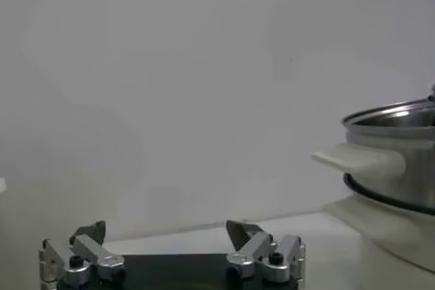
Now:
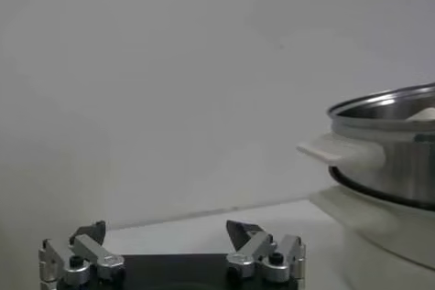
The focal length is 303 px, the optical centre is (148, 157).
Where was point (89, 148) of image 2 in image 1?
[98, 156]
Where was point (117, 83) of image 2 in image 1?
[128, 92]
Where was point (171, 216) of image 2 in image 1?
[179, 226]
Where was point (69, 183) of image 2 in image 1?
[77, 190]
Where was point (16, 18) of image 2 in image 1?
[29, 28]
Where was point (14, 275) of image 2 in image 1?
[19, 283]
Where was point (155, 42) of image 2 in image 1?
[166, 52]
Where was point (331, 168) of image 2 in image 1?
[347, 177]
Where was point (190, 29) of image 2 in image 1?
[201, 40]
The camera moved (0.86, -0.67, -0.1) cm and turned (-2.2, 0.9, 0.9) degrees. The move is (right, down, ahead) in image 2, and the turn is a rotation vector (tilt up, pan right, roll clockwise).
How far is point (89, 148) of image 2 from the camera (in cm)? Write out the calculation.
Same point in image 1: (98, 156)
Lens distortion: small
Without the rotation = (98, 156) rotated by (2.2, -0.9, -0.9) degrees = (93, 145)
Disparity in x = 93 - 89 = 4 px, too small to triangulate
Depth ≈ 66.4 cm
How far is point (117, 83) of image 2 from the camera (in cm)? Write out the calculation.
Same point in image 1: (128, 92)
Lens distortion: small
Without the rotation = (128, 92) rotated by (2.2, -0.9, -0.9) degrees = (122, 80)
Disparity in x = 122 - 117 = 5 px, too small to triangulate
Depth ≈ 63.0 cm
